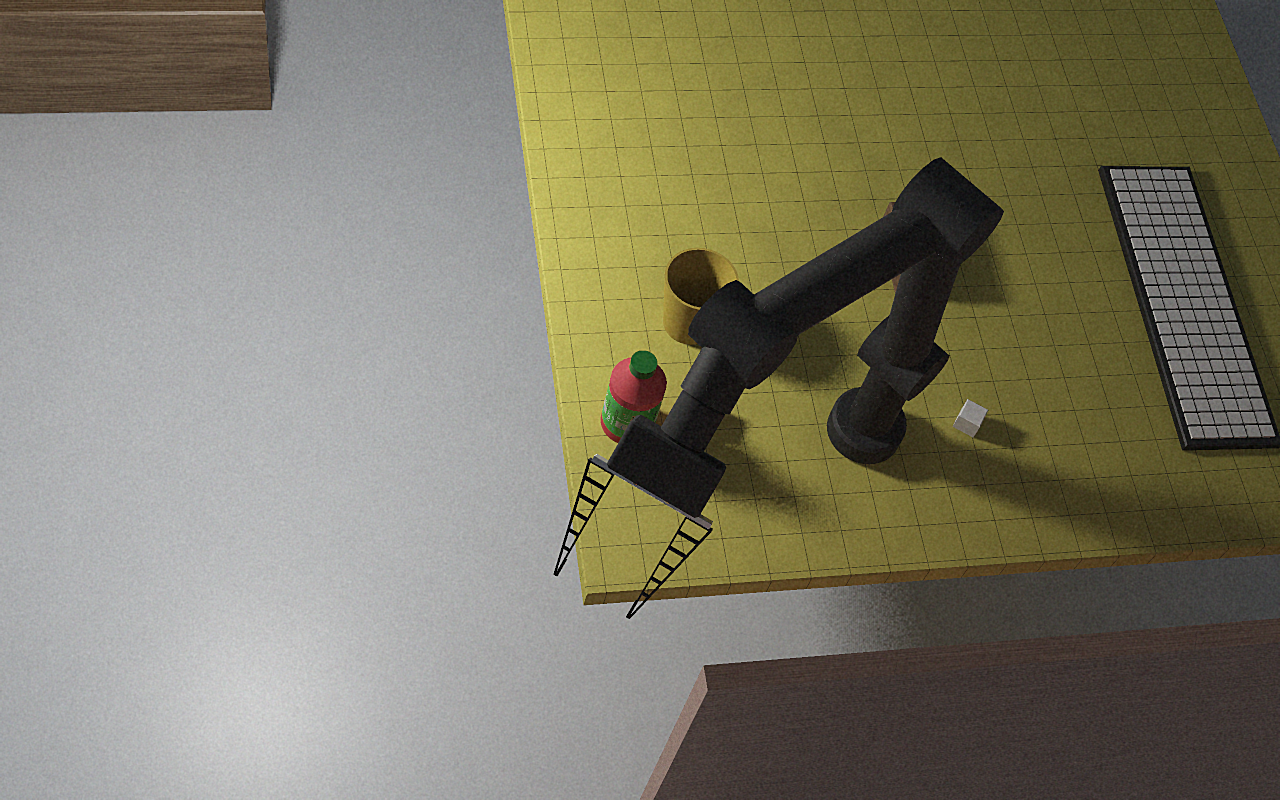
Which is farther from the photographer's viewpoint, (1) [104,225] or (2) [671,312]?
(1) [104,225]

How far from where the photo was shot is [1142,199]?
222.9 centimetres

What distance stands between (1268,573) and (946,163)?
5.081 feet

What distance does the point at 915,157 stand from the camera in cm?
223.2

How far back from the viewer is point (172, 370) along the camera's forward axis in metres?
2.668

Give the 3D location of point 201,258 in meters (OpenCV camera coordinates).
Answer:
(-0.733, -0.237, 2.784)

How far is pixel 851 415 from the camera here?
1.955 metres

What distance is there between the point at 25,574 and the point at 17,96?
876 mm

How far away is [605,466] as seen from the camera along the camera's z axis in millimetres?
1554

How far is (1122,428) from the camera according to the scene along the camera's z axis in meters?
2.056

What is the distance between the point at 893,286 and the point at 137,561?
1204mm

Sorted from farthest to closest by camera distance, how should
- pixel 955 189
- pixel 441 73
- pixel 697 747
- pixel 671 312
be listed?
pixel 441 73 → pixel 671 312 → pixel 955 189 → pixel 697 747

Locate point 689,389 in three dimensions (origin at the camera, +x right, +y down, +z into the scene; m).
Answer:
(0.045, -0.010, 1.527)

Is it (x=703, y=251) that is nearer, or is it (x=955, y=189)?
(x=955, y=189)

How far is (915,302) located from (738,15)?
31.50 inches

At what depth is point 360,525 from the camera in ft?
8.459

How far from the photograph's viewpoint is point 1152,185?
2.245 meters
